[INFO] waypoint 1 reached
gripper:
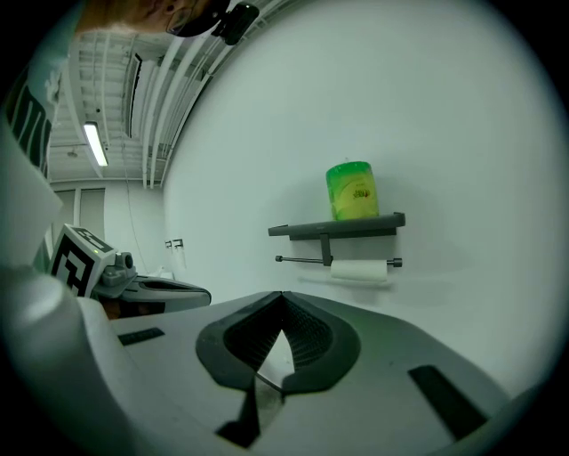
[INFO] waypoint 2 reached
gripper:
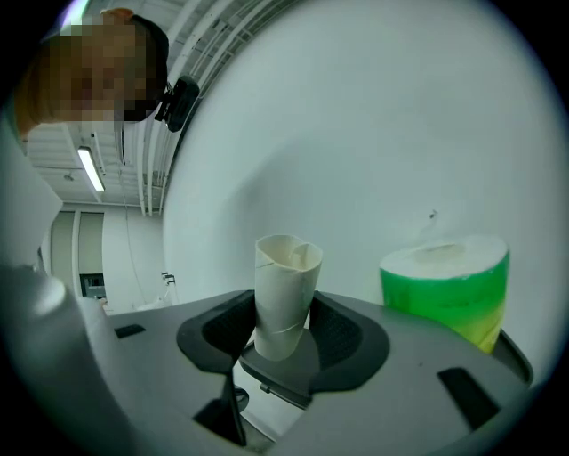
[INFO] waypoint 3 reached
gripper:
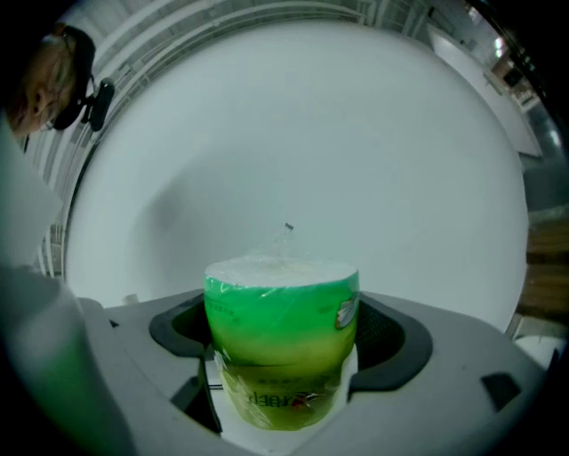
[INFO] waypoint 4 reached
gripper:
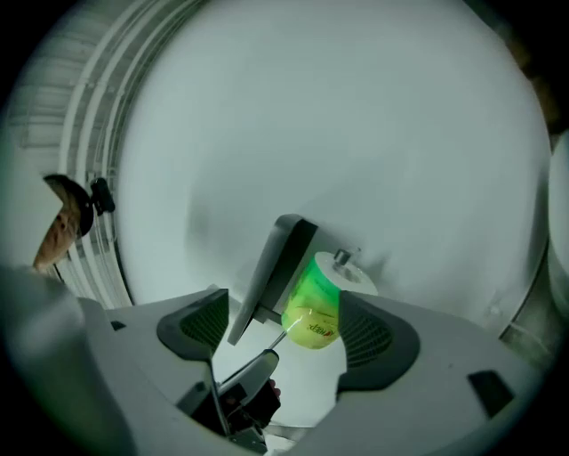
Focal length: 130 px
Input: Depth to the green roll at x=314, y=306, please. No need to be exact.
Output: 127 mm
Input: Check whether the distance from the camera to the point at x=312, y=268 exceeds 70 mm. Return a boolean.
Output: True
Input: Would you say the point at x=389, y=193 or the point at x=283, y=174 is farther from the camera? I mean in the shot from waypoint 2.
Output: The point at x=283, y=174
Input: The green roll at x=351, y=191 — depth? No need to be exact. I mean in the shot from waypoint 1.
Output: 207 mm
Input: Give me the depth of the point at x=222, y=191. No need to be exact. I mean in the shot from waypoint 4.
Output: 272 mm
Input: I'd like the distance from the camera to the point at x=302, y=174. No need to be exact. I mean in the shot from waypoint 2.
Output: 186 mm
